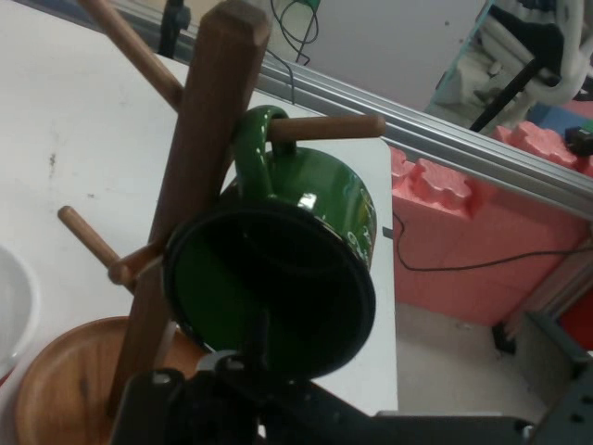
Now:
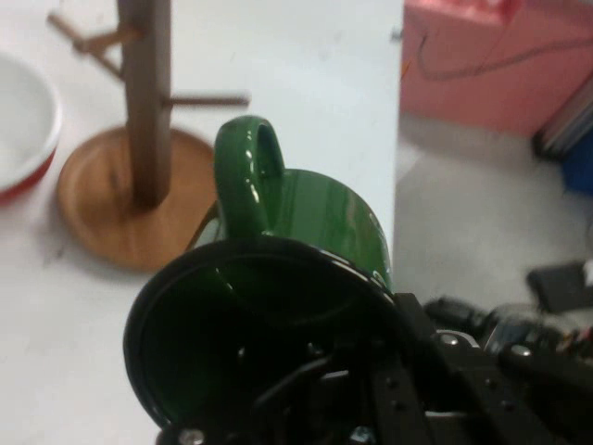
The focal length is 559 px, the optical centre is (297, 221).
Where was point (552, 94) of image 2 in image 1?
[513, 287]
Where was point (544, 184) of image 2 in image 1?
[509, 377]
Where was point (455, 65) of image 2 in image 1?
[421, 252]
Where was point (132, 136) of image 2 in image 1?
[126, 352]
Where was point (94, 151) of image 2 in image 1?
[66, 353]
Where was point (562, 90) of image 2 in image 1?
[523, 284]
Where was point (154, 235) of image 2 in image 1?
out of view
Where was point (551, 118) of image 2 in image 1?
[512, 310]
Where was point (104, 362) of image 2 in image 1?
out of view
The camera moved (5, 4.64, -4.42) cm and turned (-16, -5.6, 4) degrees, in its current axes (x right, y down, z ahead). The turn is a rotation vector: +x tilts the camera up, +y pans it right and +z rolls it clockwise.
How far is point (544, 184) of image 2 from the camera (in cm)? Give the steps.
Same point in image 1: (509, 377)
Lens distortion: small
With the camera's turn undone = (509, 377) rotated by (16, 5.6, -4) degrees = (571, 203)
Disparity in x = 571 - 544 = 27 px
Pixels from centre = 571 - 297 = 274 px
Depth = (focal length * move right - pixels from centre * move ahead) / disparity = (559 * 5 - 274 * (-4.42)) / 27 = (2795 - (-1211.08)) / 27 = 4006.08 / 27 = 148.4 cm
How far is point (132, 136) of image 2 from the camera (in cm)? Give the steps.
Same point in image 1: (126, 352)
Lens distortion: small
With the camera's turn undone = (126, 352) rotated by (16, 5.6, -4) degrees = (192, 201)
Disparity in y = 201 - 136 = 65 px
Pixels from centre = 201 - 221 = -20 px
Depth = (focal length * move down - pixels from centre * move ahead) / disparity = (559 * 4.64 - (-20) * (-4.42)) / 65 = (2593.76 - 88.4) / 65 = 2505.36 / 65 = 38.5 cm
